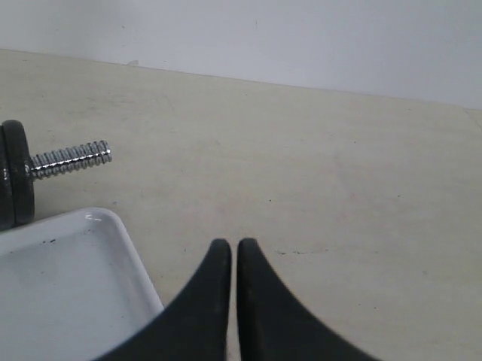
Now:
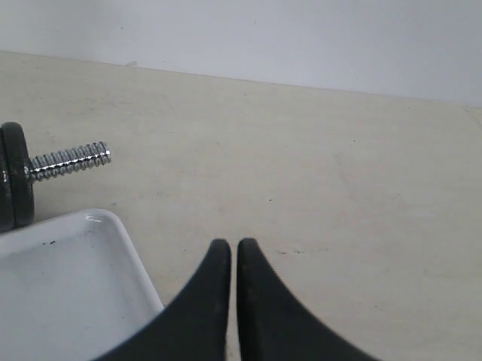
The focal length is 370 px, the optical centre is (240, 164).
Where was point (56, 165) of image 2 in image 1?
[57, 164]
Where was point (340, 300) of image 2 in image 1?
[339, 301]
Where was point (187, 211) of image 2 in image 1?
[187, 211]
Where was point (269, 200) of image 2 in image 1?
[270, 200]
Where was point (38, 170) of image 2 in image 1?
[38, 168]
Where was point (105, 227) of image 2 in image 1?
[105, 226]
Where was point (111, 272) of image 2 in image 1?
[110, 271]
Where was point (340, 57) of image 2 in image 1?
[341, 58]
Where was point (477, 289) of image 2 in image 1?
[476, 292]
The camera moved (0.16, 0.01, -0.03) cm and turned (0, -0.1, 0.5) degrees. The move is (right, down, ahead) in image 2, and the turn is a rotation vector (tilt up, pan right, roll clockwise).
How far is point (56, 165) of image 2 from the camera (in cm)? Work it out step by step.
In image 1: (57, 164)
Lens distortion: small
Without the rotation = (57, 164) rotated by (0, 0.1, -0.5) degrees = (58, 166)
Shift in x = 58 - 56 = 2 px, too small to triangulate
Depth ≈ 32.2 cm
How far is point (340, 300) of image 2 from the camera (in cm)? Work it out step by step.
In image 1: (339, 301)
Lens distortion: small
Without the rotation = (339, 301) rotated by (0, 0.1, -0.5) degrees = (341, 300)
Shift in x = 341 - 340 = 1 px, too small to triangulate
Depth ≈ 31.7 cm
